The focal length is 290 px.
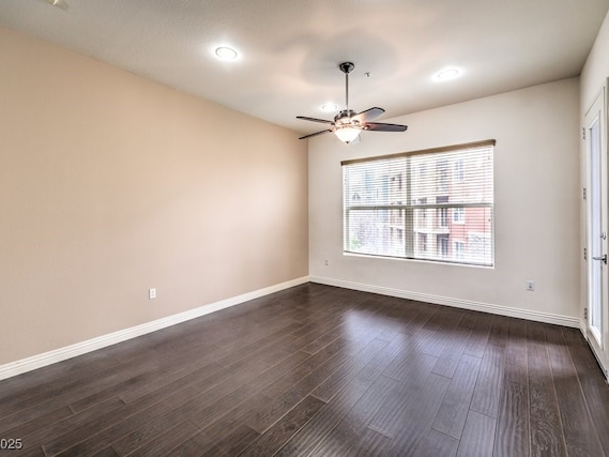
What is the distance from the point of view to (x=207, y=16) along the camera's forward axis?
7.42ft

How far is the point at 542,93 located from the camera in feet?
11.3

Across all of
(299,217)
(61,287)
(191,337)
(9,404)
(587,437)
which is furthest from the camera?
(299,217)

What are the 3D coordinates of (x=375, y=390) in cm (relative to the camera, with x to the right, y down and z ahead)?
(53, 122, 219)

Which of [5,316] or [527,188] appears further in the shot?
[527,188]

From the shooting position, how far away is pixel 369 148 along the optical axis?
4.84 m

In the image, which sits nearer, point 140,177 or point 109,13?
point 109,13

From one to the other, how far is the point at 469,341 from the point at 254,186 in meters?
3.50

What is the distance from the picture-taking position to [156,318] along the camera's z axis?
11.2 ft

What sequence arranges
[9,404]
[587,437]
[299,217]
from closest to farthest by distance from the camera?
1. [587,437]
2. [9,404]
3. [299,217]

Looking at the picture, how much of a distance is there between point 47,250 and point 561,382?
4.43 m

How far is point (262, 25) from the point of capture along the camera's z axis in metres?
2.35

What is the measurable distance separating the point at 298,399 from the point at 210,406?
0.61 metres

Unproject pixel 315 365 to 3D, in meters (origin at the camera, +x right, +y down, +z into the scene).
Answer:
(0.09, 1.20, 2.55)

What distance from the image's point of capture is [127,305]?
10.4 feet

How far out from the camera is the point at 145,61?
2917mm

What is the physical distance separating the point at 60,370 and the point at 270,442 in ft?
6.86

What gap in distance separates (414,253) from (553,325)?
1.80m

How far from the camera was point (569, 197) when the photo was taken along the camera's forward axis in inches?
131

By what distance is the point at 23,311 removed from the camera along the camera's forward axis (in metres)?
2.48

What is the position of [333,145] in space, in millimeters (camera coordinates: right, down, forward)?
(524, -1519, 5283)

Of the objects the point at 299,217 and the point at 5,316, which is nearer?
the point at 5,316

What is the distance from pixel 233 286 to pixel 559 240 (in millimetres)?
4180
